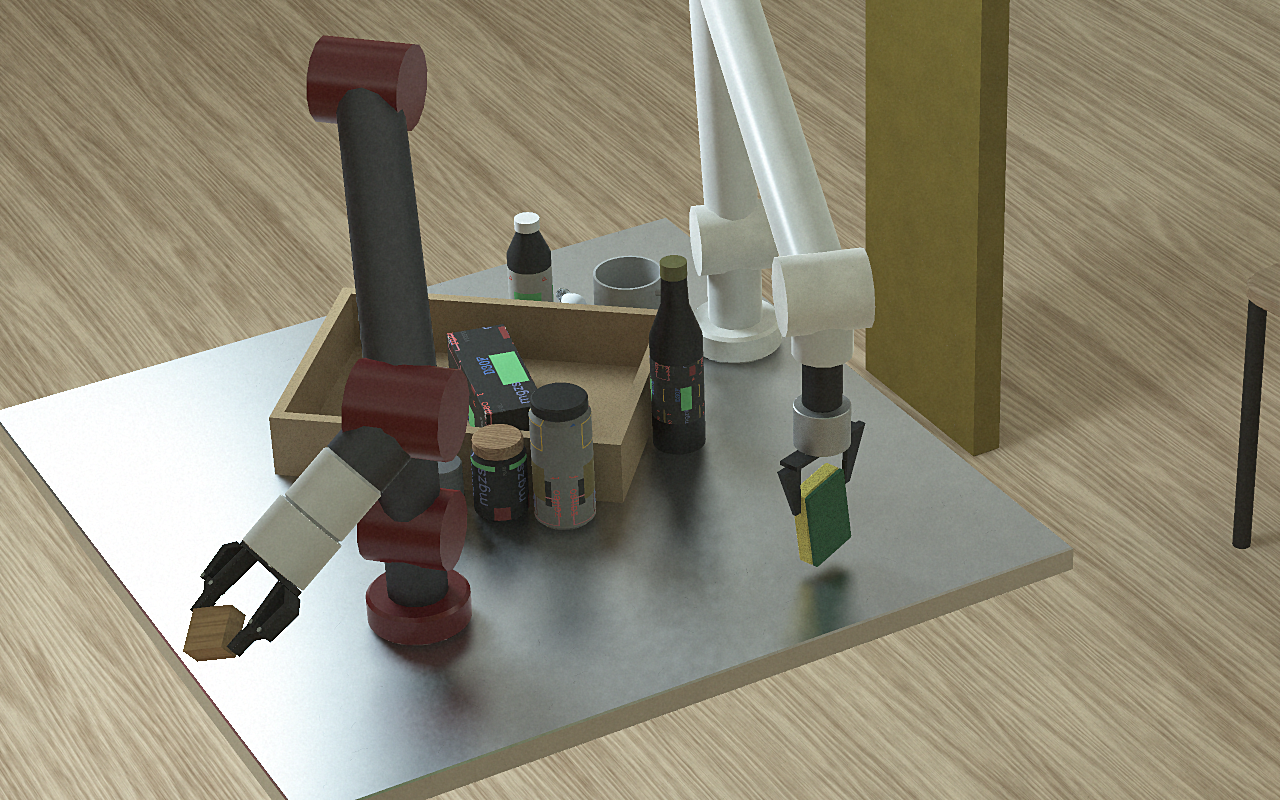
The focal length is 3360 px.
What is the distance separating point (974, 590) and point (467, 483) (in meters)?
0.58

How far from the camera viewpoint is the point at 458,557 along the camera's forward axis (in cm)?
347.4

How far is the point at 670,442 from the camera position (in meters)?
3.77

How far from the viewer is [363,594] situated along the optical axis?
3.56m

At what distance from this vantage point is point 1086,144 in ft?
20.77

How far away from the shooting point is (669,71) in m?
6.67

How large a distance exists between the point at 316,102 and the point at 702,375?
0.74 m

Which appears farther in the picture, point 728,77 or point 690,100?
point 690,100

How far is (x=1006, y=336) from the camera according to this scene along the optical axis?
5724mm

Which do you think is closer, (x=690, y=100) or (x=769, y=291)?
(x=769, y=291)

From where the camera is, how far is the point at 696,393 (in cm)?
374.8

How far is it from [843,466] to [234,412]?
76.8 centimetres

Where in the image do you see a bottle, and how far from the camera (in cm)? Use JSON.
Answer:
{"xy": [676, 365], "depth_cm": 371.9}

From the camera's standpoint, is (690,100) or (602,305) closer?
(602,305)

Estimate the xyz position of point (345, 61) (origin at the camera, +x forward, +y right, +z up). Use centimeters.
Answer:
(314.5, -27.6, 31.7)

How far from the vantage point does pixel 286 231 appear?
6143 millimetres

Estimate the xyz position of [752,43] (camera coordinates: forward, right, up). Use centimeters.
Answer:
(365.1, 12.2, 38.7)

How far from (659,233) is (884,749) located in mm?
925
